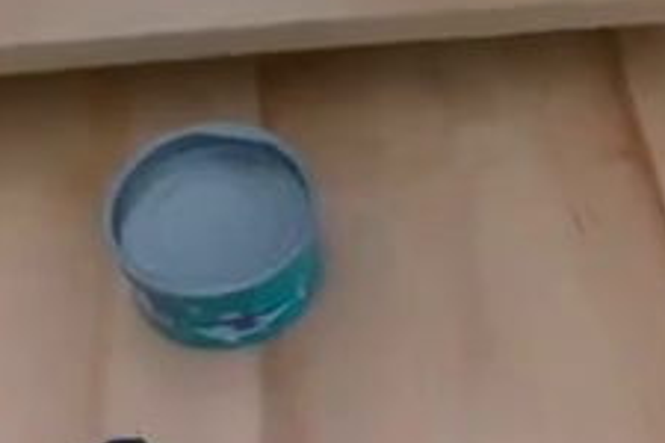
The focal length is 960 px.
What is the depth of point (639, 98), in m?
0.354
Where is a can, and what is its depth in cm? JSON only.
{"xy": [214, 220], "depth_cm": 29.1}
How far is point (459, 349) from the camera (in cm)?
29.9
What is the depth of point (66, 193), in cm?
33.0
